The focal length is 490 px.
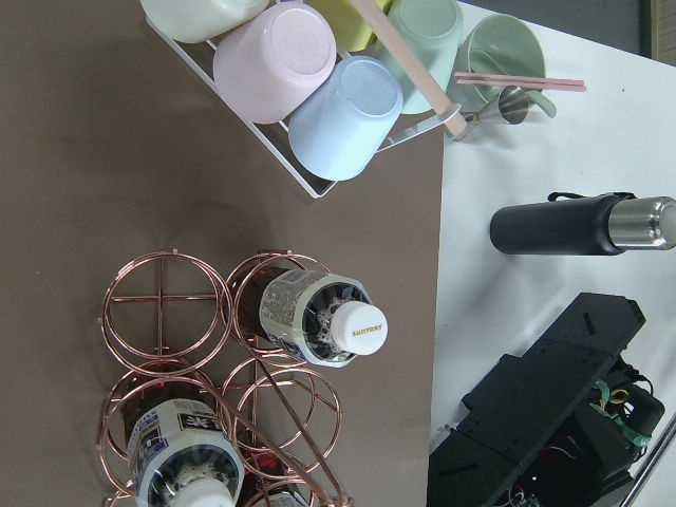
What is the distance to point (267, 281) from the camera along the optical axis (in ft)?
1.33

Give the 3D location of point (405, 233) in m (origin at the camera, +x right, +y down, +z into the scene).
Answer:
(0.074, -0.025, 0.546)

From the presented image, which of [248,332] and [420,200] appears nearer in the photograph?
[248,332]

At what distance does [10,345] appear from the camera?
401mm

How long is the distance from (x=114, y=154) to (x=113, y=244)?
7.9cm

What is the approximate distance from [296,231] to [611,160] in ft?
1.97

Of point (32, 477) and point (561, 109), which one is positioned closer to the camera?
point (32, 477)

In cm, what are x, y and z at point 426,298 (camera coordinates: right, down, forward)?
(9.9, 4.8, 55.7)

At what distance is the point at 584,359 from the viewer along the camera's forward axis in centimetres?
62.4

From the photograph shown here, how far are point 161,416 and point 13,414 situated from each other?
6.58 inches

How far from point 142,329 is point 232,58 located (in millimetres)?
246

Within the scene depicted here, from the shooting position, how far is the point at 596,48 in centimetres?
80.6

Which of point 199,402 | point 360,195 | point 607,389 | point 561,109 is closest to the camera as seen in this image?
point 199,402

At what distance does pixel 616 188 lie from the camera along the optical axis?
0.82 meters

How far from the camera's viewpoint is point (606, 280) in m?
0.81

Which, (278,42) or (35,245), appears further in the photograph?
(35,245)

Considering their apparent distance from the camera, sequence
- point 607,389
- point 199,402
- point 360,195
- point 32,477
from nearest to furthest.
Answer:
point 199,402 < point 32,477 < point 360,195 < point 607,389

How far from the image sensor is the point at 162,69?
44.7 cm

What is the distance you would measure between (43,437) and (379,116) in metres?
0.38

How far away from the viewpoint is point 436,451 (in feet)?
2.12

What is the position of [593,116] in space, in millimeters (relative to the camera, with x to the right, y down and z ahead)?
(414, -227, 798)

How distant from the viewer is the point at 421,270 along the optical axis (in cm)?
55.5

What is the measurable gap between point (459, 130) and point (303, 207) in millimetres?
191
